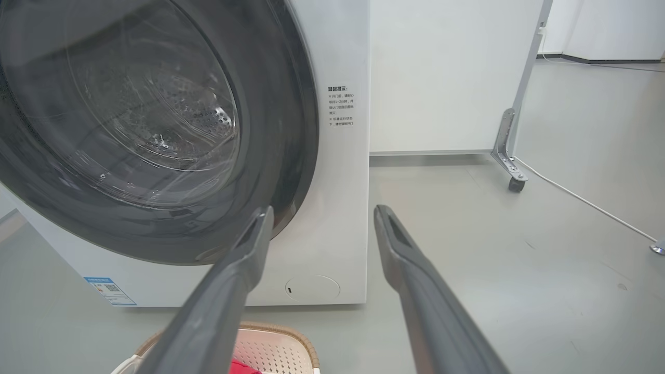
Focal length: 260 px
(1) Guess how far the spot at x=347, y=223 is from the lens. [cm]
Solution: It's 42 centimeters away.
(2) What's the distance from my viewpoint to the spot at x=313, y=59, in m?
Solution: It's about 0.28 meters away.
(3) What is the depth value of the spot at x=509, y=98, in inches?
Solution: Around 34 inches.
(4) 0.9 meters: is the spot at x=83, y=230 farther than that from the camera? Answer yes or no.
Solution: no
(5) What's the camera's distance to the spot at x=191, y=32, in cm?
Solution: Roughly 27 centimeters from the viewpoint.
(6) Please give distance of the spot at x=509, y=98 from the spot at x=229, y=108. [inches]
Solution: They're about 36 inches apart.
